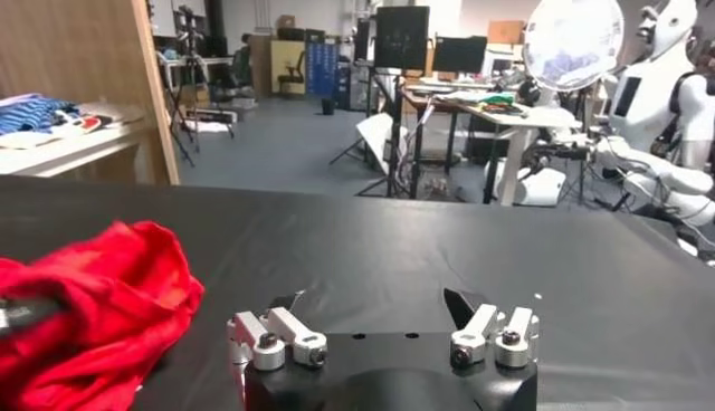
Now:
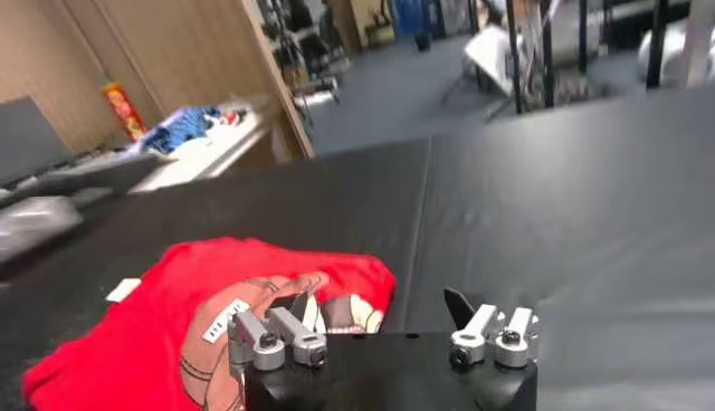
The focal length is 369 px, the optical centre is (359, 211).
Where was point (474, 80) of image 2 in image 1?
[361, 154]
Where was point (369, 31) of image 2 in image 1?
[282, 81]
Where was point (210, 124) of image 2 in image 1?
[61, 121]
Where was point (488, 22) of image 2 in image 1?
[383, 110]
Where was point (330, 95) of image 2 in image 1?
[226, 128]
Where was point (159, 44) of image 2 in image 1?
[26, 17]
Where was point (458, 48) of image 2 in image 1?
[355, 122]
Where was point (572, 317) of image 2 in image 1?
hidden
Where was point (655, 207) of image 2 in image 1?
[396, 286]
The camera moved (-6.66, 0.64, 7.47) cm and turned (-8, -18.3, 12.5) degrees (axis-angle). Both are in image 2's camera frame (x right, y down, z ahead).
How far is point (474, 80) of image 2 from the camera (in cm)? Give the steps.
In image 1: (361, 154)
Lens distortion: small
Corrected for the turn = (361, 154) rotated by (8, 18.3, -12.5) degrees = (465, 83)
Disparity in x = 465 - 474 = -9 px, too small to triangulate
Estimated depth ≈ 345.9 cm
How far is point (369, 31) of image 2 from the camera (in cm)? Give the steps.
In image 1: (282, 81)
Lens distortion: small
Corrected for the turn = (282, 81) rotated by (8, 18.3, -12.5) degrees = (366, 32)
Disparity in x = 366 - 369 = -3 px, too small to triangulate
Estimated depth ≈ 712.5 cm
